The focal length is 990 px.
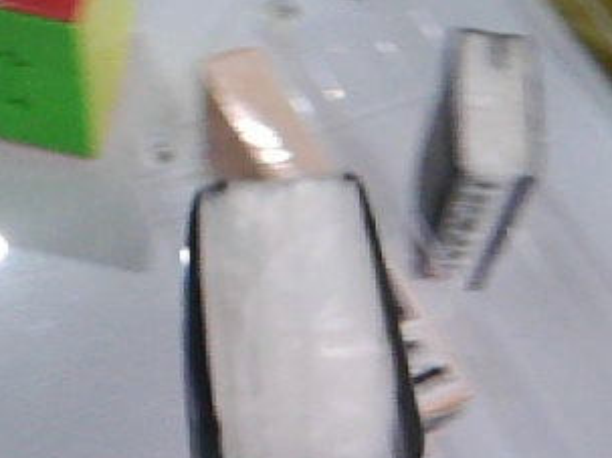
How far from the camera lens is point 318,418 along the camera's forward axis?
107 mm

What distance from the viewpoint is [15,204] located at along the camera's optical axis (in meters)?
0.43

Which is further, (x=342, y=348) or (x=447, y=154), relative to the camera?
(x=447, y=154)

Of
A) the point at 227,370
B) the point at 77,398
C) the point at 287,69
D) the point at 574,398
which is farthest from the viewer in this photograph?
the point at 287,69

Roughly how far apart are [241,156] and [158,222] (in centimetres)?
8.3

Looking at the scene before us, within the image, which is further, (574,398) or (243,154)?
(574,398)

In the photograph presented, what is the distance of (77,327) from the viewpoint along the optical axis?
0.41m

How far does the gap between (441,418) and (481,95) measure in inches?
4.14

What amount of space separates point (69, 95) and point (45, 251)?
0.218 feet

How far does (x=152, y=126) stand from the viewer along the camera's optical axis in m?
0.46

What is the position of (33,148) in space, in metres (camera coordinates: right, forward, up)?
(-0.122, 0.445, 0.036)

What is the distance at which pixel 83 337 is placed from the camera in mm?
405

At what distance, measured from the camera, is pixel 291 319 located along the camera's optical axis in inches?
4.43

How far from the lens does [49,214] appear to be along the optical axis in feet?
1.41

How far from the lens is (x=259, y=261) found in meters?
0.12

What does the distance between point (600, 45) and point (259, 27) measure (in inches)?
8.64

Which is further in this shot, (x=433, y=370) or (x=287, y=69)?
(x=287, y=69)

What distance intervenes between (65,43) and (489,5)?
0.24 meters

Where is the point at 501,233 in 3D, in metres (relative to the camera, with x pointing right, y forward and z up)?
(0.063, 0.325, -0.001)

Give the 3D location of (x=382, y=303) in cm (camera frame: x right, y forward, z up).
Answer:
(0.9, 11.6, -0.9)

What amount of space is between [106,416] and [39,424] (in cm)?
2.6

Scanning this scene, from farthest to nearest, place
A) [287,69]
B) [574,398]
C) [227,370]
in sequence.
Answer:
1. [287,69]
2. [574,398]
3. [227,370]

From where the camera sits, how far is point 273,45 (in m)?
0.49
